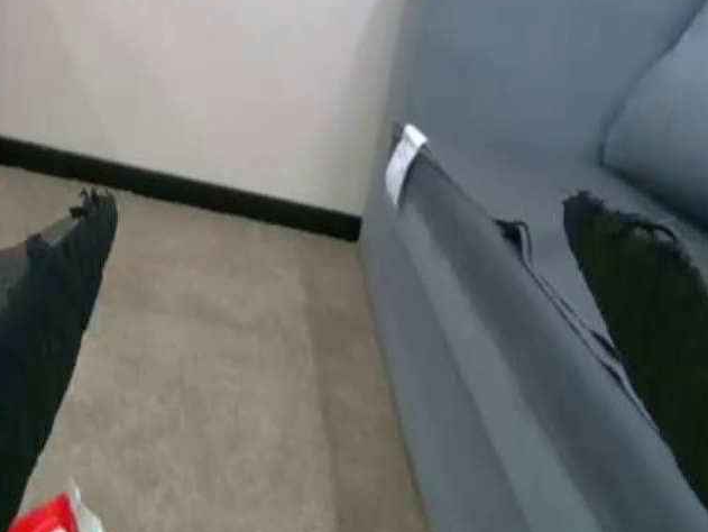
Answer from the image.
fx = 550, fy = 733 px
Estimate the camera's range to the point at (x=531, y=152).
The distance between the lens and the point at (x=531, y=152) is 39.2 in.
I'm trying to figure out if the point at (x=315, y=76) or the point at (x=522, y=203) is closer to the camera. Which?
Of the point at (x=315, y=76) and the point at (x=522, y=203), the camera is closer to the point at (x=522, y=203).
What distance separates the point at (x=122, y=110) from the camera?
Measured from the camera, the point at (x=122, y=110) is 42.8 in away.
